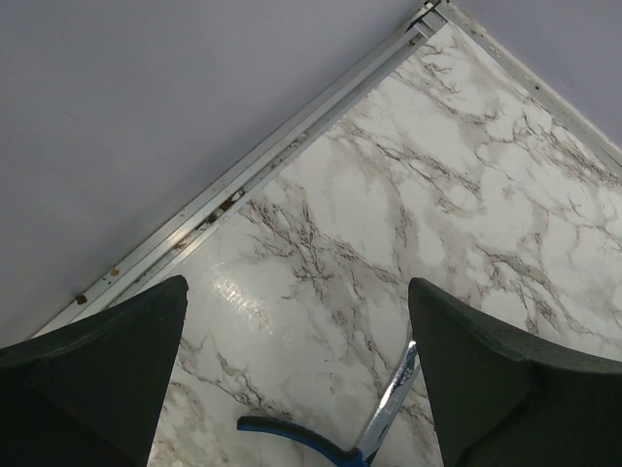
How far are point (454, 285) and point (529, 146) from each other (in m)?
0.209

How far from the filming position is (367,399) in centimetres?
34.1

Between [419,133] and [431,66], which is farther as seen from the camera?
[431,66]

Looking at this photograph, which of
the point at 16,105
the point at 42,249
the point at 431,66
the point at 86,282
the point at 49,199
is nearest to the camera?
the point at 16,105

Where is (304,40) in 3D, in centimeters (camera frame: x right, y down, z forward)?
(-0.8, -17.3, 33.2)

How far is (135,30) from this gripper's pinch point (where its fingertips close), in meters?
0.153

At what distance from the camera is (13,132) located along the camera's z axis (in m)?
0.171

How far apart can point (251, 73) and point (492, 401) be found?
0.292m

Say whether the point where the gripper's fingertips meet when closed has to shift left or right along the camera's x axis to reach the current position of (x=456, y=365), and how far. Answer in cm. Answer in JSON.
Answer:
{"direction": "right", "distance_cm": 4.4}

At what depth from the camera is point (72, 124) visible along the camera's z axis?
7.76 inches

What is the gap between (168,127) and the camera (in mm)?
266

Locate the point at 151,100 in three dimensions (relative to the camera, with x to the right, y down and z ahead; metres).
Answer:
(-0.101, -0.085, 0.234)

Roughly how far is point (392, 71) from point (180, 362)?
1.256 ft

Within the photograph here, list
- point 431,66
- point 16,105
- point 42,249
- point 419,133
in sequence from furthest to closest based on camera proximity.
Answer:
point 431,66 → point 419,133 → point 42,249 → point 16,105

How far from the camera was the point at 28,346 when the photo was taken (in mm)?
82

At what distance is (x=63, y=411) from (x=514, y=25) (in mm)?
588

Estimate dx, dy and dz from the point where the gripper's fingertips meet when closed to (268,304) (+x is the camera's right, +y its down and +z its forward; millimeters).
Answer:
(-35, 41, 197)

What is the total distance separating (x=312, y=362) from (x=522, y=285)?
241 mm

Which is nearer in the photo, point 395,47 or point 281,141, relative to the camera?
point 281,141

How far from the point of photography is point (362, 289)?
1.204 ft

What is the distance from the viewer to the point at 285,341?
0.340 metres

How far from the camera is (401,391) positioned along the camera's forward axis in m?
0.348

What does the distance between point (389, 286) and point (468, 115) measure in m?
0.235

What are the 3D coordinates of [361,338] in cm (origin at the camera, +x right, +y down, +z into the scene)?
(4.4, 9.3, 35.5)

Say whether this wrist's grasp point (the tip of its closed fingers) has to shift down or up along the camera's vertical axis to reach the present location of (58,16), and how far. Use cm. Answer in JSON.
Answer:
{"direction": "up", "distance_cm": 10.8}

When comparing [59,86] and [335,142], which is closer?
[59,86]

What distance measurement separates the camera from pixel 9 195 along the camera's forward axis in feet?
0.633
